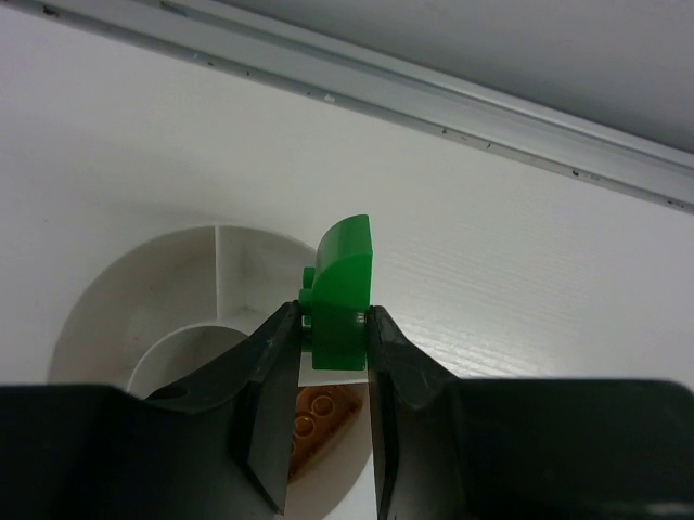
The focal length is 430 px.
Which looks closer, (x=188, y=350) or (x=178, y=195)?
(x=188, y=350)

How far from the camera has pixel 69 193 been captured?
273mm

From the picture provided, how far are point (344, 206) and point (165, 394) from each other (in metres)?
0.226

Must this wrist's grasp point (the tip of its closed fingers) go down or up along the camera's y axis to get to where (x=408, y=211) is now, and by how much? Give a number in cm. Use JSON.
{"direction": "up", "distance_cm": 5.4}

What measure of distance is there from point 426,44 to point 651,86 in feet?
0.513

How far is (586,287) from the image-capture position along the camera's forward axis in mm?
298

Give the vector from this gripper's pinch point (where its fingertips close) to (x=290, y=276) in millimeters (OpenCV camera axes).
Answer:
(-23, -11, 54)

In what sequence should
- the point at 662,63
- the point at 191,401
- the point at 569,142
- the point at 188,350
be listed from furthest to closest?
the point at 569,142 > the point at 662,63 > the point at 188,350 > the point at 191,401

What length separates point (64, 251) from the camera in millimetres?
270

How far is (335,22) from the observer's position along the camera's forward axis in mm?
309

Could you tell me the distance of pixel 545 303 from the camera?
0.294 m

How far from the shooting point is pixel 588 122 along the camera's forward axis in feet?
1.053

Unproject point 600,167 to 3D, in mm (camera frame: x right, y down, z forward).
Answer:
(190, -75, 318)

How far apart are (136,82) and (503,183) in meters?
0.262

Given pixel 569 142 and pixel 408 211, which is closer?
pixel 408 211

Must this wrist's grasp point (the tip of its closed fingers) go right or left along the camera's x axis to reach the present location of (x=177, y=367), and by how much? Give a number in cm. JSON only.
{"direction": "left", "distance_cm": 6.6}

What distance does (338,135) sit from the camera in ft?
0.959

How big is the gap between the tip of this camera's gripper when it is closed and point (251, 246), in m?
0.068

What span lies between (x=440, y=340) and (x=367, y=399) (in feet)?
0.266

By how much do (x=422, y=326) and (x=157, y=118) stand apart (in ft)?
0.743

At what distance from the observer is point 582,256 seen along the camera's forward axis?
0.300 meters

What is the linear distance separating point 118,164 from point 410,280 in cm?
20.9

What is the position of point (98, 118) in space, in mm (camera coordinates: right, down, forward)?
(-168, -98, 279)

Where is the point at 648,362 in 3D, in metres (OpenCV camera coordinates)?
(0.212, 0.069, 0.297)

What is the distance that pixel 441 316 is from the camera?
0.942ft

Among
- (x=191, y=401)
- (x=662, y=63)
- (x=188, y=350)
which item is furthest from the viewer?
(x=662, y=63)
